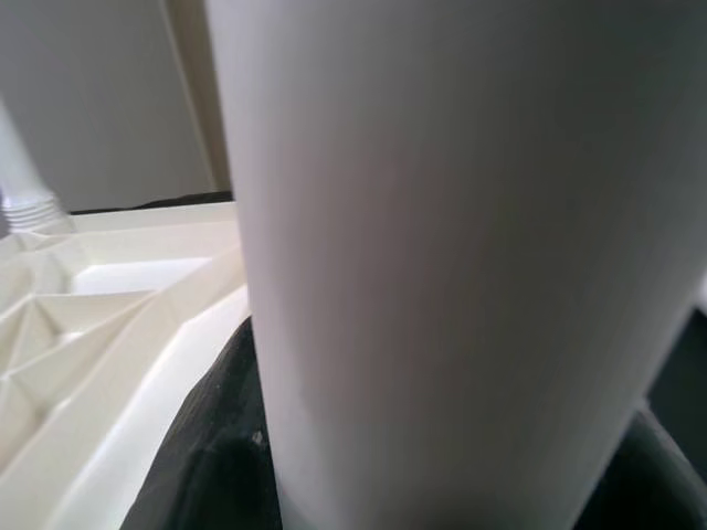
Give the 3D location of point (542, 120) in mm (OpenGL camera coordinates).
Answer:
(18, 13, -41)

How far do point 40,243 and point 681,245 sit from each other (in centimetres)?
41.3

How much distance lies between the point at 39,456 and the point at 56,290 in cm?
15.8

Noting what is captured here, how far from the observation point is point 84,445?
7.62 inches

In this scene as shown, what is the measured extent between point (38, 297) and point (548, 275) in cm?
34.0

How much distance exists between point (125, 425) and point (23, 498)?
41 millimetres

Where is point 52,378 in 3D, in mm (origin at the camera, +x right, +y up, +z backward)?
(-155, -62, -231)

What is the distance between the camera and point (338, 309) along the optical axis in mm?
53

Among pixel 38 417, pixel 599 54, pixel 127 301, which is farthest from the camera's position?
pixel 127 301

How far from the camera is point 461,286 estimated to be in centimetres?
4.8

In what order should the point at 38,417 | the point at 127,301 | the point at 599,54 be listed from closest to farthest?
1. the point at 599,54
2. the point at 38,417
3. the point at 127,301

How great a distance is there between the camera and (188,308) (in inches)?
11.18

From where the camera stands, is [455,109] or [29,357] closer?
[455,109]

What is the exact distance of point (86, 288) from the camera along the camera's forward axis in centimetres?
31.5

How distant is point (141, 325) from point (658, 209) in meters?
0.272

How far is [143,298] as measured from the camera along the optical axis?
0.948 ft

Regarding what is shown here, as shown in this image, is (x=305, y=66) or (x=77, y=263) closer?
(x=305, y=66)

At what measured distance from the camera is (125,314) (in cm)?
27.5

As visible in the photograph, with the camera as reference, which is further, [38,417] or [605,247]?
[38,417]

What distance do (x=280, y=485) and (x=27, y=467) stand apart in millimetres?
183

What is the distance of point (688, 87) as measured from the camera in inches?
1.61

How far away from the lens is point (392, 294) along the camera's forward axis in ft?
0.163

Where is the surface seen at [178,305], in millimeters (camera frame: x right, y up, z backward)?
(-110, -29, -284)
